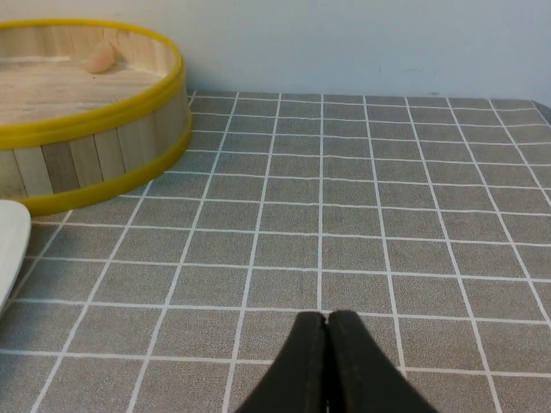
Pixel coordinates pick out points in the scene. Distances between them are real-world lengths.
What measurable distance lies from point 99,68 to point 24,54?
78mm

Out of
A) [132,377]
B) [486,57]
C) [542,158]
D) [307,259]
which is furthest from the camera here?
[486,57]

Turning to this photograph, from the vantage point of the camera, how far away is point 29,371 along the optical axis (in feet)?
0.933

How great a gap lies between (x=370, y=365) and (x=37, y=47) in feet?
1.885

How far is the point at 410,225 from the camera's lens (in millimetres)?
373

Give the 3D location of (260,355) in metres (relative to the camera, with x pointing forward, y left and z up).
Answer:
(0.284, 0.008, -0.082)

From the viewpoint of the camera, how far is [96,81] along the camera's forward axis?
1.775ft

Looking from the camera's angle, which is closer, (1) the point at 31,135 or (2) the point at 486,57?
(1) the point at 31,135

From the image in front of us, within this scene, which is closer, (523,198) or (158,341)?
(158,341)

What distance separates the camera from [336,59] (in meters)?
0.565

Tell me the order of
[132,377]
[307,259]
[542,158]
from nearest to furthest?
1. [132,377]
2. [307,259]
3. [542,158]

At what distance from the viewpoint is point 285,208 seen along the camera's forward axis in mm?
399

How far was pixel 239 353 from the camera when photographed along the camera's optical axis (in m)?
0.286

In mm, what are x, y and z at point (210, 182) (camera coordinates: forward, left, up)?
(437, 53, 20)

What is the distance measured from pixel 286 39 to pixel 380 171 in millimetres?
203

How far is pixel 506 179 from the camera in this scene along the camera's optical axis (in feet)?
1.374

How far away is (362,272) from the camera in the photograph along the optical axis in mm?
334

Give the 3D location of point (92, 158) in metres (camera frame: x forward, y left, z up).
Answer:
(0.395, 0.134, 0.035)

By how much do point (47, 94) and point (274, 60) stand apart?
228 millimetres

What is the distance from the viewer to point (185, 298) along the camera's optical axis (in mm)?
324

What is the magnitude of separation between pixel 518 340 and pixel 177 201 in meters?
0.263

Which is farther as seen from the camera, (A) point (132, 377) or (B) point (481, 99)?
(B) point (481, 99)

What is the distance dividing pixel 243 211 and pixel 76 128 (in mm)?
131
